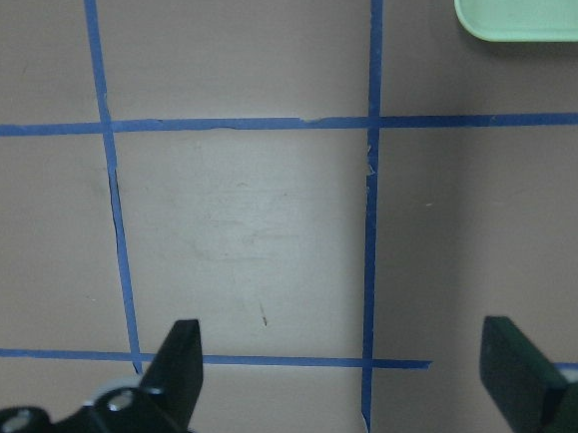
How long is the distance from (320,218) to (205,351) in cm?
18.4

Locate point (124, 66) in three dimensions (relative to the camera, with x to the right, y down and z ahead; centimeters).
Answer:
(-14.3, -13.0, 41.0)

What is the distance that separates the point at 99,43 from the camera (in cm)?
40.8

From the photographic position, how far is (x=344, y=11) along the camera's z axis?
379 millimetres

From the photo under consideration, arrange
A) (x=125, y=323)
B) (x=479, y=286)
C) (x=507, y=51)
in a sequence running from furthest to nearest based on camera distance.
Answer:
(x=125, y=323) → (x=479, y=286) → (x=507, y=51)

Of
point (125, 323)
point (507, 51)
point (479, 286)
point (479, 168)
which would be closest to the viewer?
point (507, 51)

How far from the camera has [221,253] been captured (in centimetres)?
44.7

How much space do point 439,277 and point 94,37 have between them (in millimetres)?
374

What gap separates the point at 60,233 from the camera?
460mm

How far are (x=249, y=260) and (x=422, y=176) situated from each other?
178 mm

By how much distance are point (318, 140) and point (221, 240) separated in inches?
5.19

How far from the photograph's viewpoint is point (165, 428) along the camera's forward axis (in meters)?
0.088

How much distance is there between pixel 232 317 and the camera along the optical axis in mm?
464

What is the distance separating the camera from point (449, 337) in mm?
446

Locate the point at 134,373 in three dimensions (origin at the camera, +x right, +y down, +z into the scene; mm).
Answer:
(-162, 165, 494)

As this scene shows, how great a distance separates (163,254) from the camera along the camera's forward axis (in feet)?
1.488

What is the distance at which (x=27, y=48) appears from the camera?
415mm

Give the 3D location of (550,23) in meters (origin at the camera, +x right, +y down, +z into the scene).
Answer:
(0.209, -0.154, 0.364)

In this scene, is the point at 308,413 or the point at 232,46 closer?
the point at 232,46

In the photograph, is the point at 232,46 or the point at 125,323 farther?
the point at 125,323

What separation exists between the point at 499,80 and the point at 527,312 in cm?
21.6

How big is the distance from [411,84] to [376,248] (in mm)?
148

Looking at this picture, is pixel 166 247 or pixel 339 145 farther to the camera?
pixel 166 247
